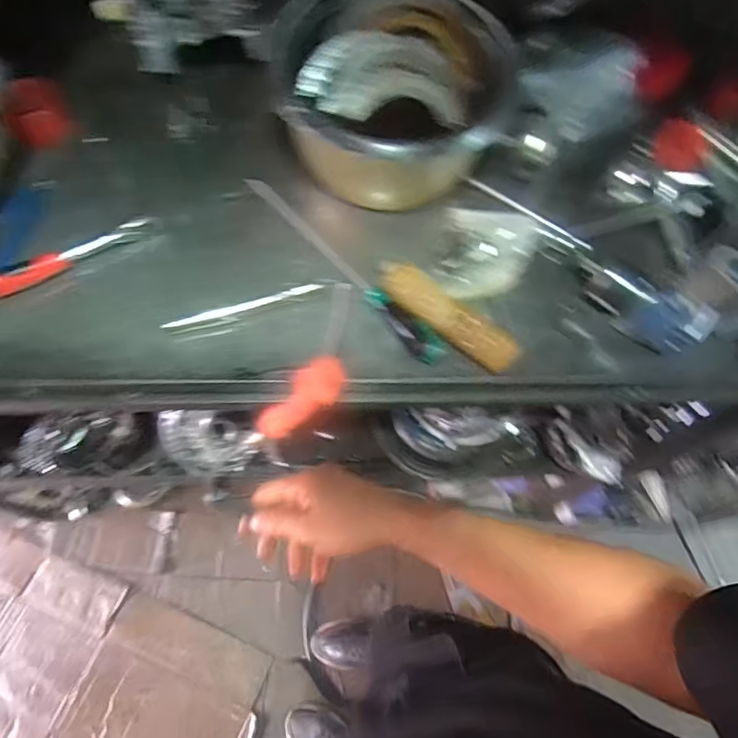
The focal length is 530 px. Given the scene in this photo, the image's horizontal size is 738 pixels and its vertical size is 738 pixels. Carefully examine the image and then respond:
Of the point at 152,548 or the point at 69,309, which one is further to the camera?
the point at 152,548

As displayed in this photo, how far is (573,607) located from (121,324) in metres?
0.550

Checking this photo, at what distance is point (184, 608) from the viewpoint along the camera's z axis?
1.259 meters

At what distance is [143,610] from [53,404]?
877mm

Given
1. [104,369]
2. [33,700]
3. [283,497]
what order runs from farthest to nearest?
[33,700] > [104,369] > [283,497]

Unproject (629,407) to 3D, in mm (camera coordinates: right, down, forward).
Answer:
(400, 60, 808)

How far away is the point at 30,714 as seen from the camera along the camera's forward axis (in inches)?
45.46

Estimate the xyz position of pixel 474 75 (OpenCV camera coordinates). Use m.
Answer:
(0.134, -0.373, 0.679)

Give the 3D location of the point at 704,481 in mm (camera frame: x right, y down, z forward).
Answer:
(901, 301, 1403)

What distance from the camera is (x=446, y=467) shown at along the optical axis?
94.0cm

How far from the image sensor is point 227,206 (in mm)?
742

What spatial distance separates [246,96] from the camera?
79.5cm

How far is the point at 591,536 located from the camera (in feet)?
4.430

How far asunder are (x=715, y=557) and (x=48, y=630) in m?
1.654

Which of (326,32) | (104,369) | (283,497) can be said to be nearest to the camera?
(283,497)

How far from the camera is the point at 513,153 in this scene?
0.724m

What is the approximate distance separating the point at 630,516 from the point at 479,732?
1137 millimetres

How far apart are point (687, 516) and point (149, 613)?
137.5cm

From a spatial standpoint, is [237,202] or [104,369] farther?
[237,202]

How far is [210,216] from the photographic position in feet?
2.429

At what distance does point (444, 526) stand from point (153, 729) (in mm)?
1160

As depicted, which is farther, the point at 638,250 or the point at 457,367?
the point at 638,250

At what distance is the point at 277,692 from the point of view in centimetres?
120.0
